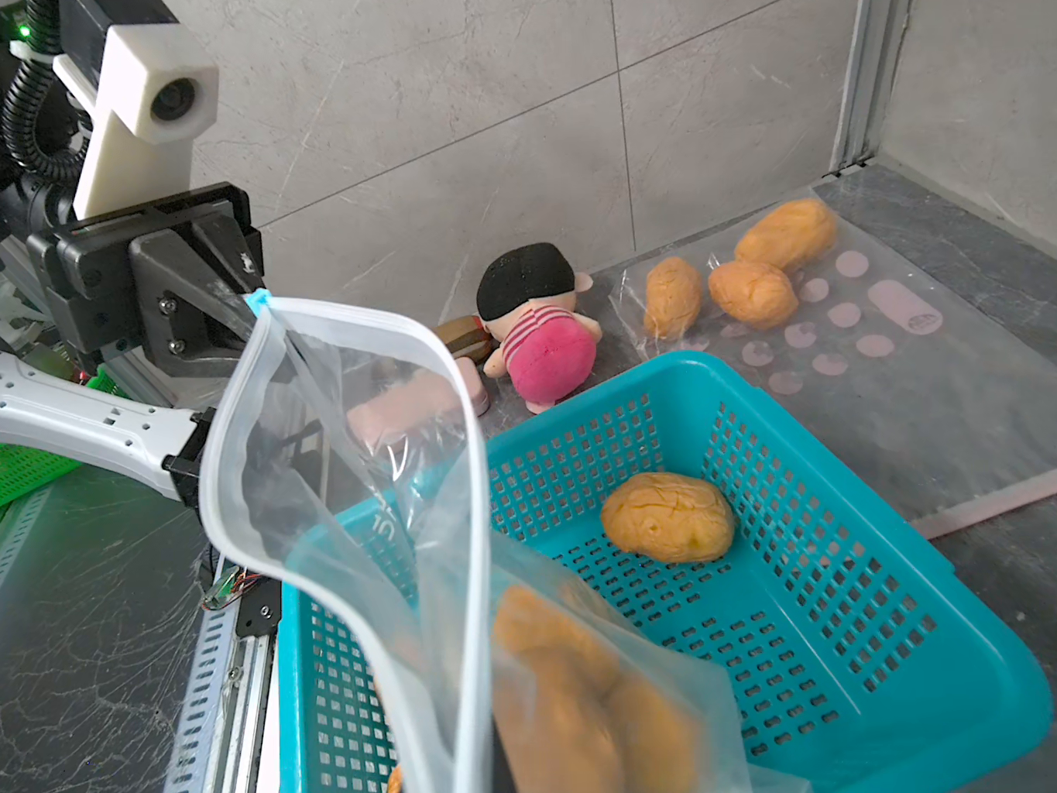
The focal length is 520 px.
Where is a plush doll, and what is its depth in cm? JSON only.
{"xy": [548, 338], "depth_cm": 51.3}
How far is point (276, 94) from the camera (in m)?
0.574
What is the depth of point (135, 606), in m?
0.559
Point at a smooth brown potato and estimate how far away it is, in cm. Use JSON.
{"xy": [672, 287], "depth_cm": 52.1}
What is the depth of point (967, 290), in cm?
46.2
